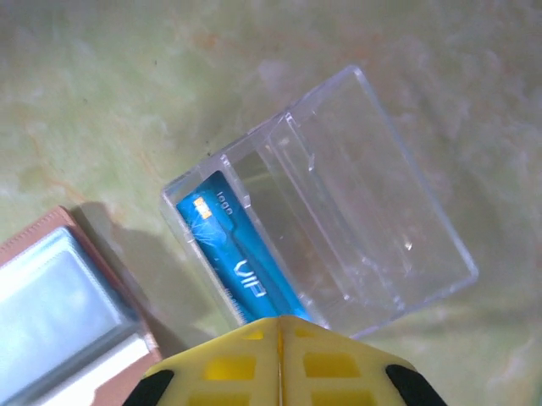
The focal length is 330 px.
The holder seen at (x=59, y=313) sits 18 centimetres from the camera.
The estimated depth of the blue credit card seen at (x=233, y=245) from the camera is 16 centimetres.
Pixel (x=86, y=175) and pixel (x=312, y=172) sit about 13 centimetres from each other.
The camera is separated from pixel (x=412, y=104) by 20 centimetres.
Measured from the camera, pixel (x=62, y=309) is 18 centimetres away.
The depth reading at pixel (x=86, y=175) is 20 centimetres.
